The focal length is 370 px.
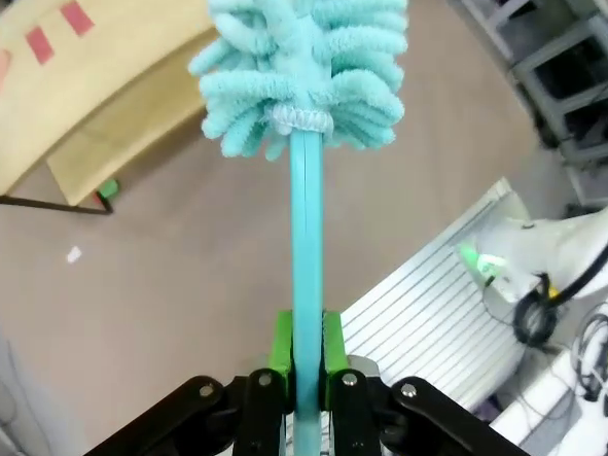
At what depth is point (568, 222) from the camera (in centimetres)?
60.7

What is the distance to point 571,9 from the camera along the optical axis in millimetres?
1924

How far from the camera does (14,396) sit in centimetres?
62.7

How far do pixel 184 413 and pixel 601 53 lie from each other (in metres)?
2.594

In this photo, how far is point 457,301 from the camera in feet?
2.808

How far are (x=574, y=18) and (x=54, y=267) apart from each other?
326.7cm

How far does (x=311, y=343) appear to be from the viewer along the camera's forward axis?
0.388 feet

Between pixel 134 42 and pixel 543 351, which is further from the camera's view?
pixel 543 351

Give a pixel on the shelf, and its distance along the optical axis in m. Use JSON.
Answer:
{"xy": [83, 88], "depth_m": 0.287}

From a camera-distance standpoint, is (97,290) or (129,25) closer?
(129,25)

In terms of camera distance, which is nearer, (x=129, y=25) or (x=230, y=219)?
(x=129, y=25)

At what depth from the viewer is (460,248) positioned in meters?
0.859

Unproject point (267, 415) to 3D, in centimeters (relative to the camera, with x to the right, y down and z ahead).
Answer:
(-1.0, 5.0, 9.1)

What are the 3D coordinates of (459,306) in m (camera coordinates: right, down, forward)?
(0.385, 0.194, 0.857)

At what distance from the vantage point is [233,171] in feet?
2.112

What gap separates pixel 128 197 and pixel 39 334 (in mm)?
340

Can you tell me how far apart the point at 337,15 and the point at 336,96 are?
2.6 centimetres

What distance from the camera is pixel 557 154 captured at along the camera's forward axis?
5.854ft
